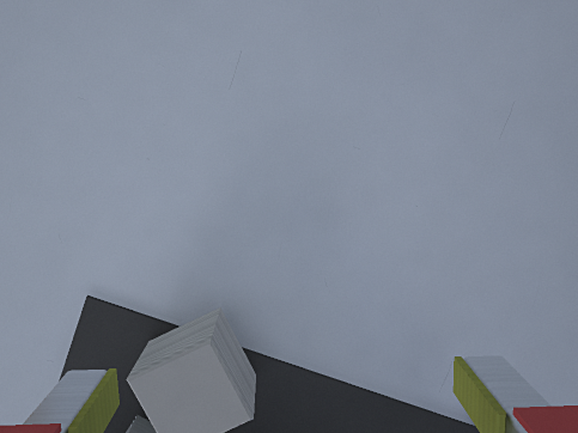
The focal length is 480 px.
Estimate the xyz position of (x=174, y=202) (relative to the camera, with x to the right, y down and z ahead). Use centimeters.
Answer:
(-6.7, -0.8, 27.8)

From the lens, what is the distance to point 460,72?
272 mm

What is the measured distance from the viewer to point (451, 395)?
304mm

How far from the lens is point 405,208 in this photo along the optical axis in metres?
0.284

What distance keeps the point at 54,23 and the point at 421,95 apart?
0.209 meters

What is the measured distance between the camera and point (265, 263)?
0.286 m

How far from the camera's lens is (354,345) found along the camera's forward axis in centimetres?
29.7

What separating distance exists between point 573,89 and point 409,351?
0.594 ft

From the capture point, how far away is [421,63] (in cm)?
27.0

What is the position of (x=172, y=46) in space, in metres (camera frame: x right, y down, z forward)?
(-0.065, -0.095, 0.263)

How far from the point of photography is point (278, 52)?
0.873 ft

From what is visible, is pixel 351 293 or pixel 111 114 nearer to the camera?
pixel 111 114

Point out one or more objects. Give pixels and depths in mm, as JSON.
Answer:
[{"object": "block", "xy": [194, 382], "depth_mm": 243}]

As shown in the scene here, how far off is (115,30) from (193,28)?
4.3 cm

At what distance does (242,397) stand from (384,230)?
0.123m

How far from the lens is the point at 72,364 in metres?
0.289
